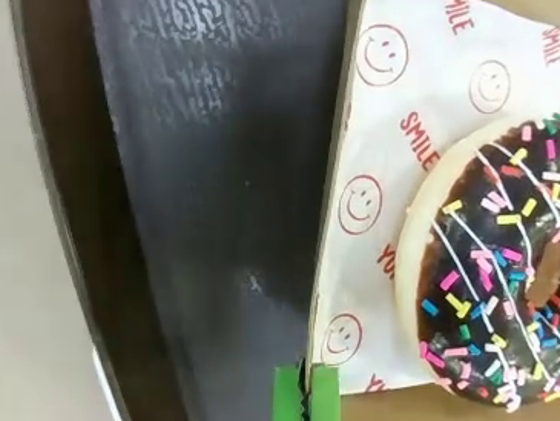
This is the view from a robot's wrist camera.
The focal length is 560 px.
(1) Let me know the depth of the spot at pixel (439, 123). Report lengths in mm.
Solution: 171 mm
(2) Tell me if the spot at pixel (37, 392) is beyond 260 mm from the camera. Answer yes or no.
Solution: yes
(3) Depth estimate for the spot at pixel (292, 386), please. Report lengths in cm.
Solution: 13.8 cm
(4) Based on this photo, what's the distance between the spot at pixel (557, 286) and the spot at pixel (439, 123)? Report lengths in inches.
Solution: 2.5 in
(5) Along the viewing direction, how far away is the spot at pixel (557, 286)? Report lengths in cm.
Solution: 16.1 cm
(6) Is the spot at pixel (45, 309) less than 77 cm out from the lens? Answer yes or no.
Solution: yes
